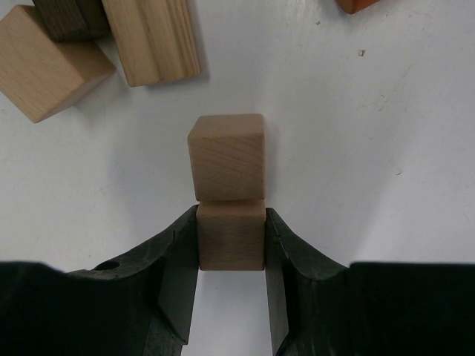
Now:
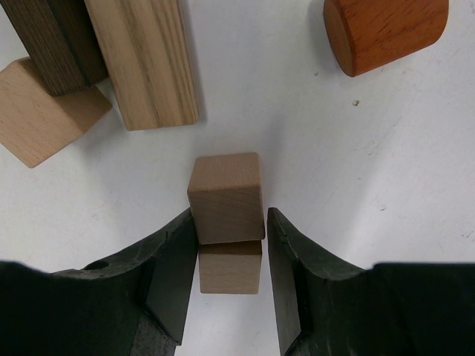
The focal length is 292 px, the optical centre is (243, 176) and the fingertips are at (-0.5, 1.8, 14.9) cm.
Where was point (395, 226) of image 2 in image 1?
[414, 193]
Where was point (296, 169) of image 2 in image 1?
[302, 130]
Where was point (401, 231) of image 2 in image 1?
[421, 199]
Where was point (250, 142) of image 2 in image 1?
[253, 101]
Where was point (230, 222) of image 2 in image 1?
[234, 175]
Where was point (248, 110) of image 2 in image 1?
[250, 65]
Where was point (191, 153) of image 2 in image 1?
[195, 115]
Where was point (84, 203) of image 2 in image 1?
[91, 176]
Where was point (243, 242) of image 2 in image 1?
[245, 200]
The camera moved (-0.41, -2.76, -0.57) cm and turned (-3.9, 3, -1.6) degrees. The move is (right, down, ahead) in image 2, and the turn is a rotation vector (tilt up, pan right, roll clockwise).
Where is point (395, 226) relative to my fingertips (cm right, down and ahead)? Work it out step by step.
Match in image 1: (414, 193)
Lens distortion: small
Without the rotation = (414, 193) rotated by (3.9, -3, 1.6) degrees = (393, 177)
Shift in y = 177 − 226 = -49 px
Pixels from centre = 177 − 176 = 1 px
Depth = (focal length × move down − pixels from centre × move ahead) / shift = (292 × (-2.76) − 1 × (-0.57)) / (-49) = (-805.92 − (-0.57)) / (-49) = -805.35 / (-49) = 16.4 cm
Right of the camera = (x − centre x) × depth / focal length = (395 − 243) × 16.4 / 292 = 8.5 cm
Down from the camera = (y − centre y) × depth / focal length = (226 − 176) × 16.4 / 292 = 2.8 cm
From the fingertips = (right, down, depth) − fingertips = (8.5, 2.8, 16.4) − (-0.5, 1.8, 14.9) = (9.0, 1.0, 1.5) cm
Would closing now pinch that exact spot? no
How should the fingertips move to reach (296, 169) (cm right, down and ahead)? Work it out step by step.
Match in image 1: (302, 130)
Lens distortion: small
Without the rotation = (302, 130) rotated by (3.9, -3, 1.6) degrees = (288, 111)
Shift in y = 111 − 169 = -58 px
Pixels from centre = 111 − 176 = -65 px
Depth = (focal length × move down − pixels from centre × move ahead) / shift = (292 × (-2.76) − (-65) × (-0.57)) / (-58) = (-805.92 − 37.05) / (-58) = -842.97 / (-58) = 14.5 cm
Right of the camera = (x − centre x) × depth / focal length = (296 − 243) × 14.5 / 292 = 2.6 cm
Down from the camera = (y − centre y) × depth / focal length = (169 − 176) × 14.5 / 292 = -0.3 cm
From the fingertips = (right, down, depth) − fingertips = (2.6, -0.3, 14.5) − (-0.5, 1.8, 14.9) = (3.1, -2.1, -0.4) cm
Would closing now pinch that exact spot? maybe
